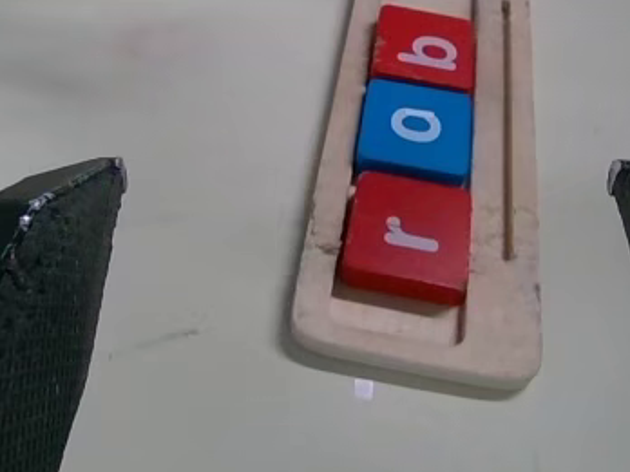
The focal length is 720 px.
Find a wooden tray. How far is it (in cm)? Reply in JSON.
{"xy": [482, 342], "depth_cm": 17.3}
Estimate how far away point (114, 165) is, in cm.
10.2
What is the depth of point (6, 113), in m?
0.21
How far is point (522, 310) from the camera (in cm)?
18.0
